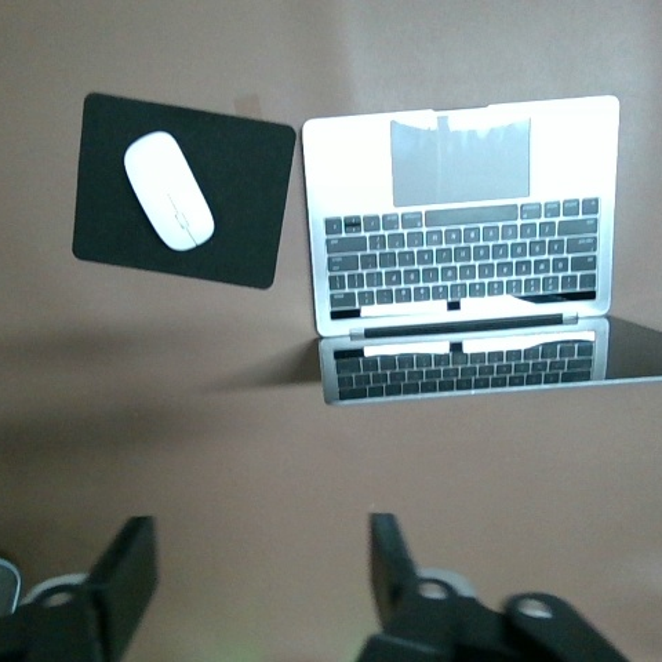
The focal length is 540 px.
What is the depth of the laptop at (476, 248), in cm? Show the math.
Actual size ≈ 30.3 cm
Edges: (312, 262), (613, 238)
Size in the image = √((613 - 312)² + (262 - 238)²) = 302 px
Depth = focal length · actual size / size in the image = 540 · 30.3 / 302 = 54.2 cm
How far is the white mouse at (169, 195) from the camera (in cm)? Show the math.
Actual size ≈ 11.2 cm
Edges: (140, 137), (195, 246)
Size in the image = √((195 - 140)² + (246 - 137)²) = 122 px
Depth = focal length · actual size / size in the image = 540 · 11.2 / 122 = 49.6 cm
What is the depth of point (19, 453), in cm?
58.3
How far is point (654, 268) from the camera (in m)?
0.54
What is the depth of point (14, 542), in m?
0.61
